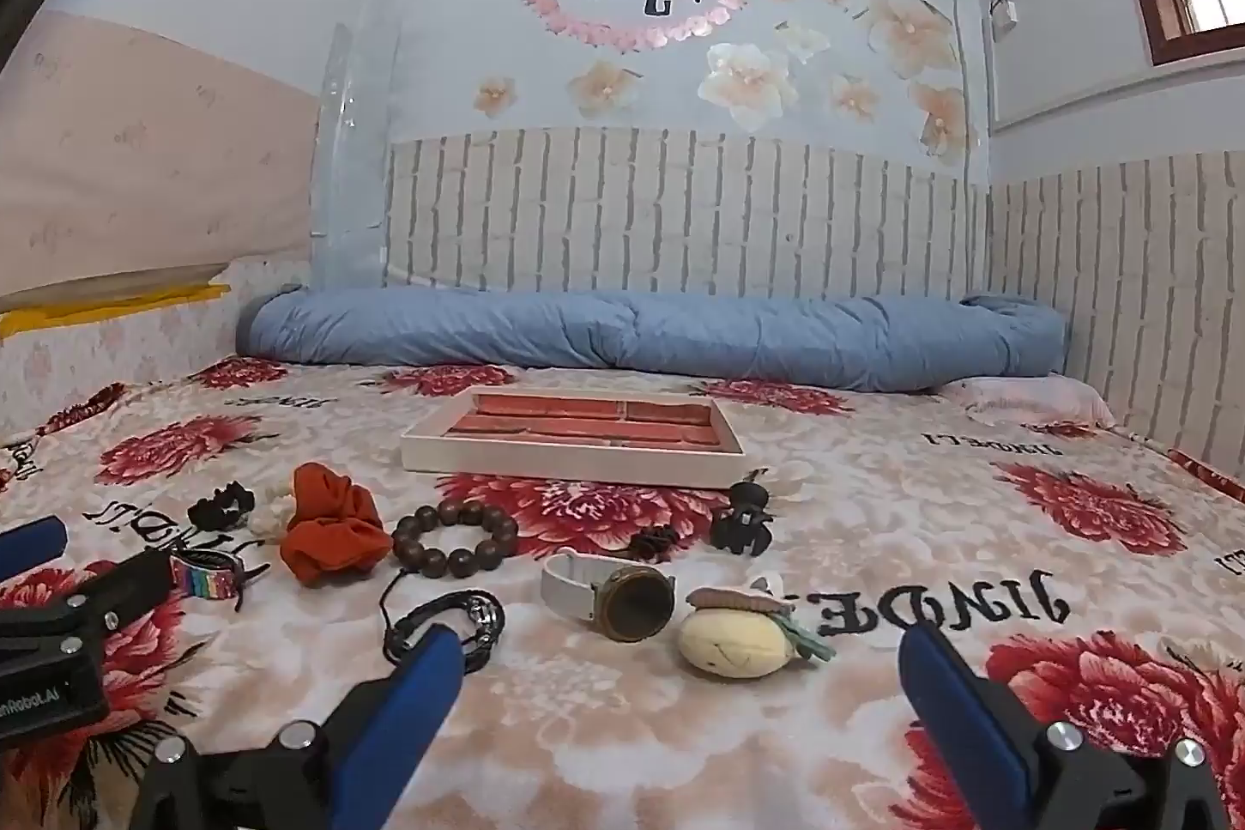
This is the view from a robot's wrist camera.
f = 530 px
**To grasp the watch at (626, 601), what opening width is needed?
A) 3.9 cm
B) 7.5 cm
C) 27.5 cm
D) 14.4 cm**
B)

